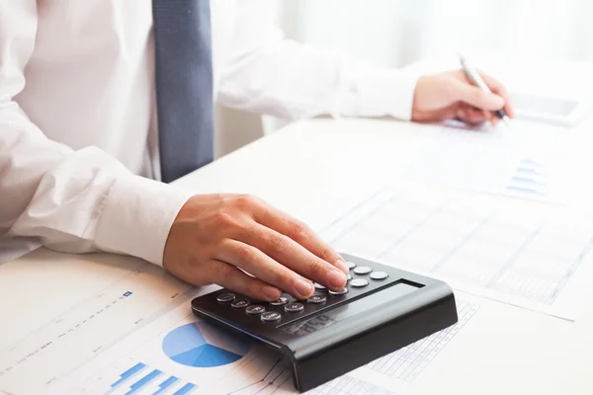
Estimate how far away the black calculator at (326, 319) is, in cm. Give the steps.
Opposite edges: (192, 300), (456, 322)
Physical size ≈ 22.3 cm
Size in pixels = √((456 − 192)² + (322 − 300)²) = 265 px
Focal length ≈ 760 px
Depth = focal length × physical size / size in pixels = 760 × 22.3 / 265 = 64.0 cm
